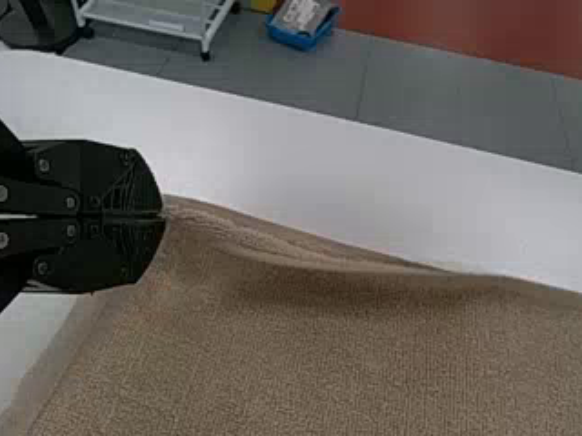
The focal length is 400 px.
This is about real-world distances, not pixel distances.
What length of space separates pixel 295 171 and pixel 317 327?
0.115 m

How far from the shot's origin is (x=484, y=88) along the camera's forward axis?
5.448 ft

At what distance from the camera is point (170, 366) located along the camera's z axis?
0.210 metres

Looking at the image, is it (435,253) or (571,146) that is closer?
(435,253)

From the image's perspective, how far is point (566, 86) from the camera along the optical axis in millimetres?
1721

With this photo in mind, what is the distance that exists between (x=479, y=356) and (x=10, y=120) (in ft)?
1.172

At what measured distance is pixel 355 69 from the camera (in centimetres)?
166.2

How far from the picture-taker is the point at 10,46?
157.4 centimetres

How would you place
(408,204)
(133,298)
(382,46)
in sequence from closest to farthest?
(133,298) → (408,204) → (382,46)

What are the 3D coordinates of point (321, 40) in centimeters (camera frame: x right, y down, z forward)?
(13.6, -79.9, 176.3)

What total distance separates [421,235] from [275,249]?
3.95 inches

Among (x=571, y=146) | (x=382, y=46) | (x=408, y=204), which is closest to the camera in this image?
(x=408, y=204)

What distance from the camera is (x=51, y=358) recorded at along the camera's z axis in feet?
0.682

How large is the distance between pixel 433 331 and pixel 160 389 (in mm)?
154

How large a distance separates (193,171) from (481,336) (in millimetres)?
214

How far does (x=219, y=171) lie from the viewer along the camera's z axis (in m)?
0.281

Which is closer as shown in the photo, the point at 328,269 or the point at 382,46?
the point at 328,269

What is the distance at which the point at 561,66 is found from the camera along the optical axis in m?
1.806

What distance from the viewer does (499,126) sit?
153.0cm

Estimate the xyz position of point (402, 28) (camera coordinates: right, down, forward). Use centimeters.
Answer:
(53.8, -91.4, 187.3)

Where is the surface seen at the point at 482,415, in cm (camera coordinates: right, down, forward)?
(10.2, 10.4, 20.6)

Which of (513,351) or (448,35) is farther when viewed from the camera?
(448,35)

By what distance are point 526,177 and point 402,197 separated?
106 millimetres
